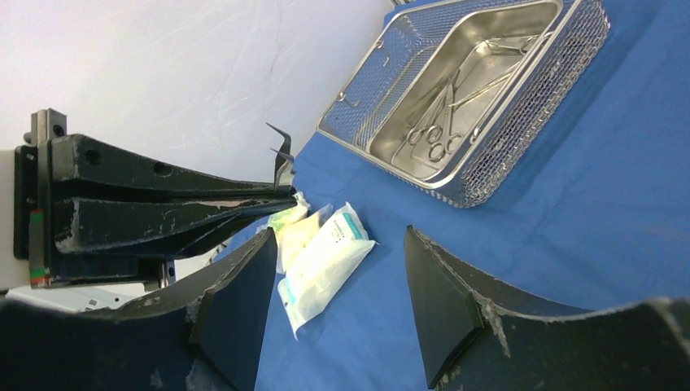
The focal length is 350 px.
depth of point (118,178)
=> 16.4 centimeters.
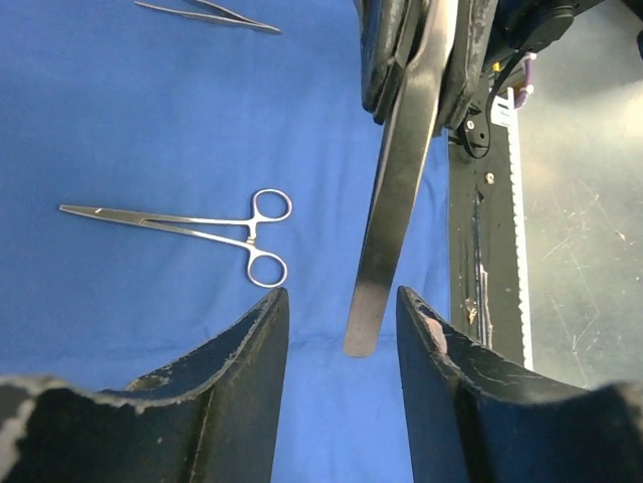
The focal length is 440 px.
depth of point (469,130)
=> 40.7 centimeters.
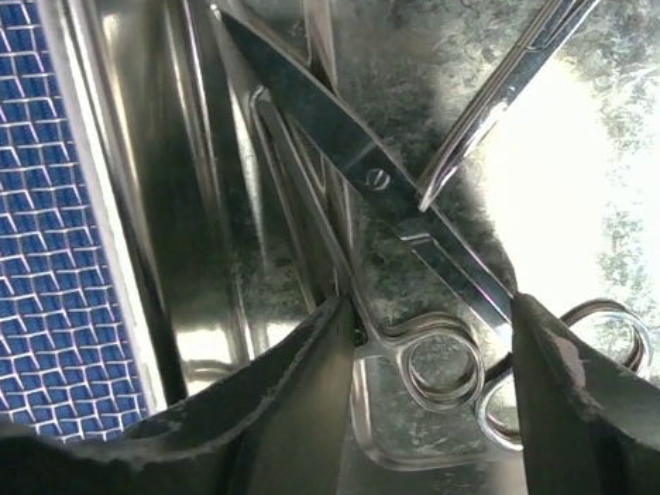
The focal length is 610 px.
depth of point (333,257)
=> 14.1 centimeters.
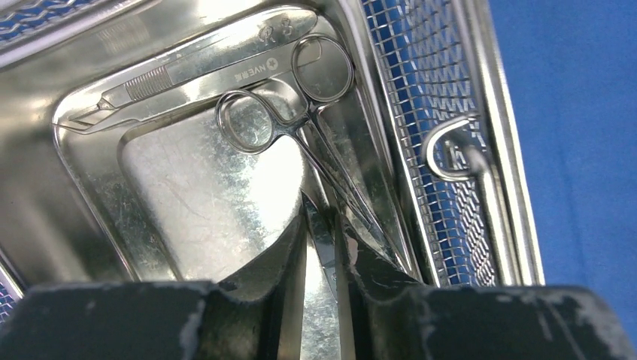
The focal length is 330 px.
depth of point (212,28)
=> 14.1 centimeters.
